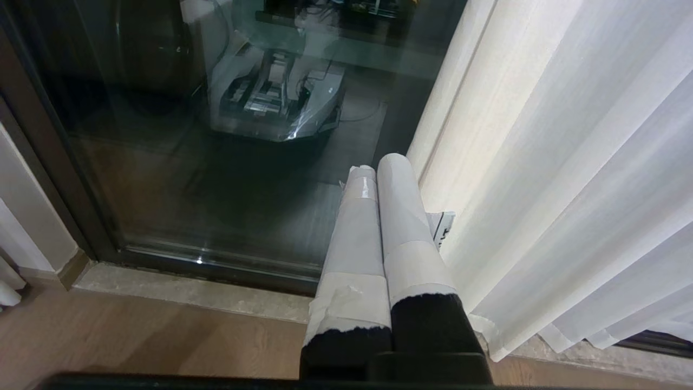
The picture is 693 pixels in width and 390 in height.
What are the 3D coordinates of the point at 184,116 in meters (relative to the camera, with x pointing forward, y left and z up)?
(0.682, 0.321, 0.163)

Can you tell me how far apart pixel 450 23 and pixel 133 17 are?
500 mm

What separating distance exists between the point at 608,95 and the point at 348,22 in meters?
0.368

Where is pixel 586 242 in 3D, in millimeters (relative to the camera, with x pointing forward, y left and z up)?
(696, -474, -85)

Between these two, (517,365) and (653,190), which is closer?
(653,190)

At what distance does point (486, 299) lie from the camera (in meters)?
0.953

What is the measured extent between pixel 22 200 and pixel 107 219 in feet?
0.567

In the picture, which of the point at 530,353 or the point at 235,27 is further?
the point at 530,353

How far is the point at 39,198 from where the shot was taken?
0.815 m

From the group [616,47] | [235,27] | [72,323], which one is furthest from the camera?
[72,323]

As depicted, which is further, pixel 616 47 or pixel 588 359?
pixel 588 359

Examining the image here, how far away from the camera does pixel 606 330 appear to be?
100.7 cm

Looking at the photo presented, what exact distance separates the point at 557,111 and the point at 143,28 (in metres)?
0.645

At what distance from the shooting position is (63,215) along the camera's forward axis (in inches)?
34.51

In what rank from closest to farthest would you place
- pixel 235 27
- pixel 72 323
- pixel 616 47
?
1. pixel 616 47
2. pixel 235 27
3. pixel 72 323

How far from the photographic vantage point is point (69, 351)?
85.6 centimetres

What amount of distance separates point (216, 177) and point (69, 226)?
0.462m

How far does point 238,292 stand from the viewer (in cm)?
101.2

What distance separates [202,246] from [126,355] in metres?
0.314

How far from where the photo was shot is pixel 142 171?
800 millimetres

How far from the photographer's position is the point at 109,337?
2.918 ft

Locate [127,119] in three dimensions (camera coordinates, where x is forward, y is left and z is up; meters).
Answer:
(0.700, 0.445, 0.160)

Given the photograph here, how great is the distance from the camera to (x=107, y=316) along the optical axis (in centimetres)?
92.0
